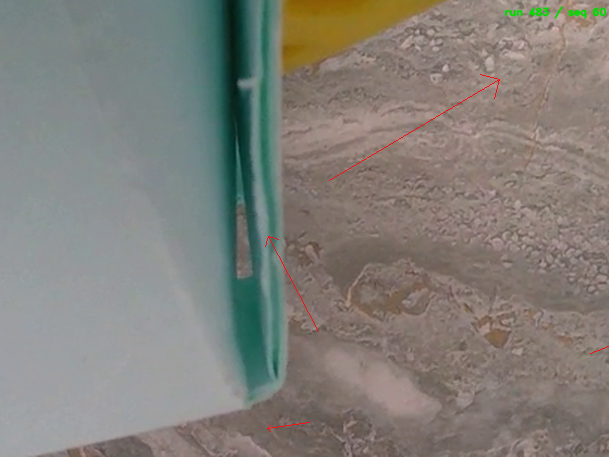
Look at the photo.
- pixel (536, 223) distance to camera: 16.2 cm
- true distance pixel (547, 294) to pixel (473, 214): 2.8 cm
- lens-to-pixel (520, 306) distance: 16.2 cm
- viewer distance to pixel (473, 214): 16.4 cm
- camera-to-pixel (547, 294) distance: 16.1 cm
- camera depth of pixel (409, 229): 16.6 cm
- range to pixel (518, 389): 16.1 cm
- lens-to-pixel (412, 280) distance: 16.5 cm
